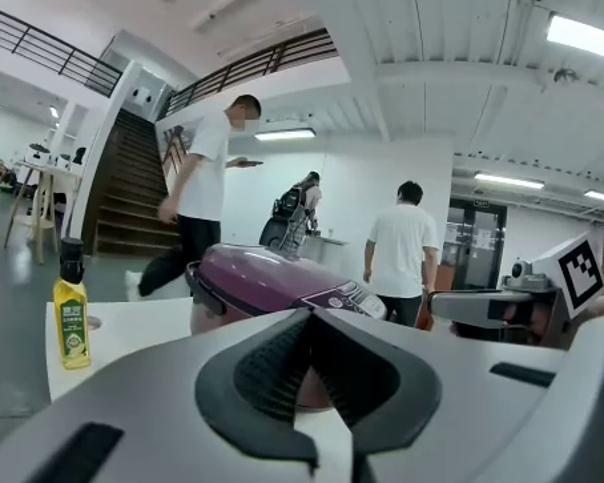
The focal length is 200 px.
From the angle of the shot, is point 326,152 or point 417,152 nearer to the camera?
point 417,152

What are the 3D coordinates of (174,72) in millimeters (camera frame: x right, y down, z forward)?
(-4355, -5454, 4638)

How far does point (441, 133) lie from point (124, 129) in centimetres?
622.1

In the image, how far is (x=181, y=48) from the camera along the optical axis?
405.9 cm

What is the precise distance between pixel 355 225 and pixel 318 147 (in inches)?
61.18

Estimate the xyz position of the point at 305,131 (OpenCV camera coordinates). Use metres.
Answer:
(0.044, -1.615, 2.667)

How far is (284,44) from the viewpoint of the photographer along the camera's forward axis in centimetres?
234.8

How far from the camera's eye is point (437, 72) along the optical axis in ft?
4.052

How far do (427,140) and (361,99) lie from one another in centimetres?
117.9

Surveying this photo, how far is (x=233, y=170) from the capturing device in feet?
14.087

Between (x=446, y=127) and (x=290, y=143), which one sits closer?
(x=446, y=127)

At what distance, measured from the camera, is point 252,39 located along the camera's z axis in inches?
170.83

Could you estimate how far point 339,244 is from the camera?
2.626 meters

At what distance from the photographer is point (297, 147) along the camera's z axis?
3.483 metres

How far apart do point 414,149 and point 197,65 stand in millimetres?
7225

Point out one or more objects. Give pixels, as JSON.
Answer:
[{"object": "rice cooker", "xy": [269, 273]}]

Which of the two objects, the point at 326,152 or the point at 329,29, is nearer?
the point at 329,29

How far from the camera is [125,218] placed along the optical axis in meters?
2.182
